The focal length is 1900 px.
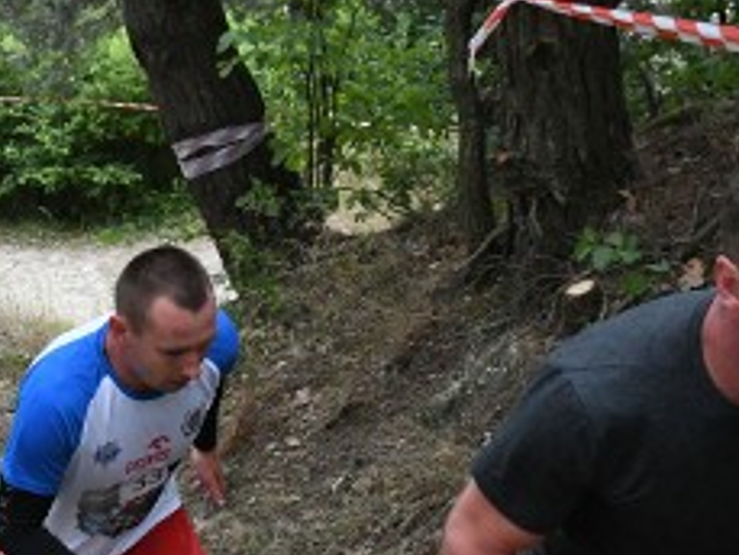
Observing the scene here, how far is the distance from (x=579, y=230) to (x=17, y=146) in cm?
1390

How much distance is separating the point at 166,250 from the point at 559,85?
2.77m

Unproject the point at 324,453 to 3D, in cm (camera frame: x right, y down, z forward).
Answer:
(-18, 72, 779)

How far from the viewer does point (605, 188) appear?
7639 millimetres

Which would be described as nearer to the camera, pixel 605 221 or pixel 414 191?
pixel 605 221

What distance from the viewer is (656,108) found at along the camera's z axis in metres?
8.70

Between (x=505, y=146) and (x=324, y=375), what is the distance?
135cm

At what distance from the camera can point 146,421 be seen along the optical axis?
5.30 m

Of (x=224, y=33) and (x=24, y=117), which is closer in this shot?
(x=224, y=33)

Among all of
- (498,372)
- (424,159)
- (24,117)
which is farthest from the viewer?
(24,117)

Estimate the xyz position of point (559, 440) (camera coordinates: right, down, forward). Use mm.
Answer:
(346, 299, 3516)

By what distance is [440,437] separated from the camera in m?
7.35

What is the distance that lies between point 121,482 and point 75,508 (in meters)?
0.17

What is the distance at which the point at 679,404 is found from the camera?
354cm

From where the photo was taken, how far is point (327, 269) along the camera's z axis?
31.3ft

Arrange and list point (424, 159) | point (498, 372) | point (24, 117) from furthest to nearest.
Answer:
point (24, 117) > point (424, 159) > point (498, 372)

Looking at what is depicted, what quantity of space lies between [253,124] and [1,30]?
9828 mm

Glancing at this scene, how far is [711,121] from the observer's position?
26.0 ft

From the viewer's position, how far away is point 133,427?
208 inches

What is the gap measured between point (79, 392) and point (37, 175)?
15.4 m

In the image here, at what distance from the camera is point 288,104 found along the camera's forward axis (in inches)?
420

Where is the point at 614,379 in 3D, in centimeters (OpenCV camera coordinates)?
(45, 19, 355)
